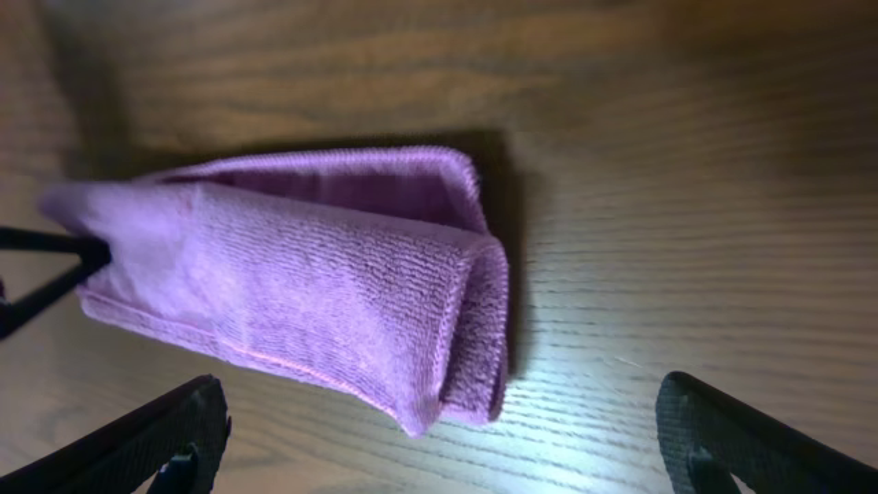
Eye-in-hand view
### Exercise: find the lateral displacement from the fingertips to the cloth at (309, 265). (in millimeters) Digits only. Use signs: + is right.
-50

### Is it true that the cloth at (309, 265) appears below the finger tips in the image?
no

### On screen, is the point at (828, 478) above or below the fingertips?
below

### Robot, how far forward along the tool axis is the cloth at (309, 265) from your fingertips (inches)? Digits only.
3.3

